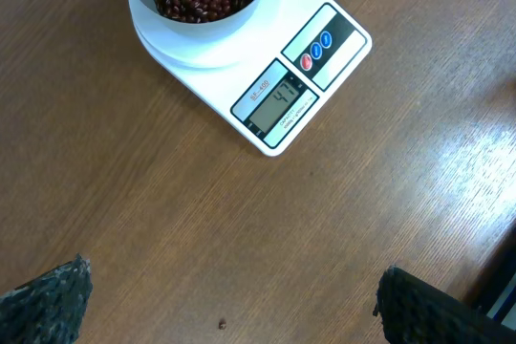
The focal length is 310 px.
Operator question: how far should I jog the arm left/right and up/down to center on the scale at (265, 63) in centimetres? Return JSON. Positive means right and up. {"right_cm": 2.4, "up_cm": 3.6}
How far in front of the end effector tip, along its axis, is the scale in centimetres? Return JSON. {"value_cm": 23.3}
